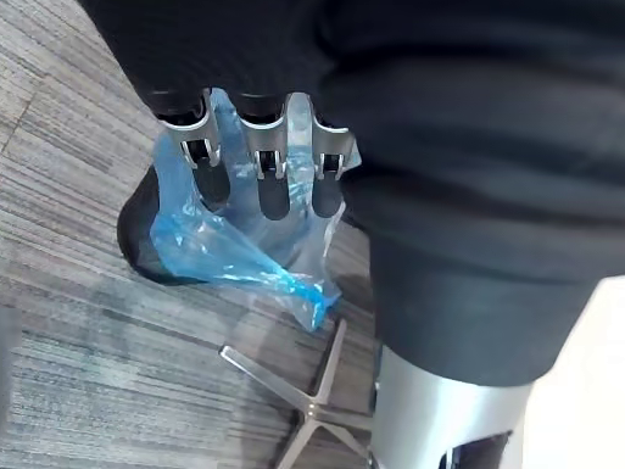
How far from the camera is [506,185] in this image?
51mm

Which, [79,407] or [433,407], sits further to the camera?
[79,407]

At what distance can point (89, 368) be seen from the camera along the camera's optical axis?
540 millimetres

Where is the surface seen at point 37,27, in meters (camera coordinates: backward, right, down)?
(-0.575, -0.385, -0.290)

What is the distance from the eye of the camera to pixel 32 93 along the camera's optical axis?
0.554m

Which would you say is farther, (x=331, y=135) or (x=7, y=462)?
(x=7, y=462)

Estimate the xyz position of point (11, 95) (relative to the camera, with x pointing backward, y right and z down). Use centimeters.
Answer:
(-54.0, -39.8, -18.3)

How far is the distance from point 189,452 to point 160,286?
0.901 ft

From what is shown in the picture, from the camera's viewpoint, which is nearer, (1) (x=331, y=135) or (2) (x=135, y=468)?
(1) (x=331, y=135)

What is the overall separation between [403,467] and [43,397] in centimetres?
59.5

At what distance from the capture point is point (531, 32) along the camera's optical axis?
0.136 feet

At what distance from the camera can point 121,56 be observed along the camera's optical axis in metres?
0.080

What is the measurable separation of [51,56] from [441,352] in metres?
0.700

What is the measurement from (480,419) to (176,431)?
64.8cm

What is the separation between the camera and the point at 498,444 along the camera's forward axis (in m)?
0.069

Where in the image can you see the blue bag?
[223, 256]

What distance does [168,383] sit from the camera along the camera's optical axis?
1.963 ft

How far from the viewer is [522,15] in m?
0.039
